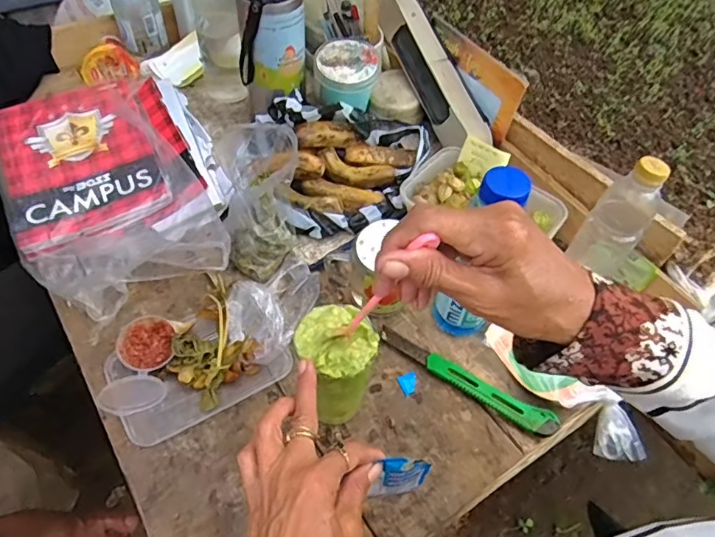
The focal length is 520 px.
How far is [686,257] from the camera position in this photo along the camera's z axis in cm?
58.3

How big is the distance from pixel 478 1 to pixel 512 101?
38.7 centimetres

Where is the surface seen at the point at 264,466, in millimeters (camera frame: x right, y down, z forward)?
(-63, 135, 352)

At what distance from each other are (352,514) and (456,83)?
558 mm

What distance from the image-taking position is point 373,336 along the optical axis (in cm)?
42.7

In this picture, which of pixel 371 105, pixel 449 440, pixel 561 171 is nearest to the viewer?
pixel 449 440

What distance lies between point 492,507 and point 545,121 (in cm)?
93.1

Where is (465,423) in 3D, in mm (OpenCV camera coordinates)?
(109, 156, 524)

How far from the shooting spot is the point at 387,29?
713 mm

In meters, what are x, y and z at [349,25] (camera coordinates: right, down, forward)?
(-0.011, -0.325, 0.693)

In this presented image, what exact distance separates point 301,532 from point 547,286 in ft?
0.669

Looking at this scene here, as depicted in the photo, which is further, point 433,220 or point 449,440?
point 449,440

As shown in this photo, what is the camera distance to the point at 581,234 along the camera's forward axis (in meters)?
0.586

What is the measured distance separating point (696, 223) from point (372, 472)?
0.498 meters

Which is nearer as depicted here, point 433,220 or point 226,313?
point 433,220

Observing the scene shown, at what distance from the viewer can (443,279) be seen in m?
0.276

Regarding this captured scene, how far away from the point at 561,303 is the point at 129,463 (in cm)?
40.8

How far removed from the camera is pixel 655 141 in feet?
2.354

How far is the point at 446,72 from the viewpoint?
0.695 meters

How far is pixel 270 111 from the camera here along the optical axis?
69.0 cm

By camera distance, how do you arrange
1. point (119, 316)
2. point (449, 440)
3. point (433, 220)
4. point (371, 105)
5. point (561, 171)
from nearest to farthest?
point (433, 220) → point (449, 440) → point (119, 316) → point (561, 171) → point (371, 105)

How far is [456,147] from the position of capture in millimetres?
657

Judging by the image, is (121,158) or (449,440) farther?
(121,158)
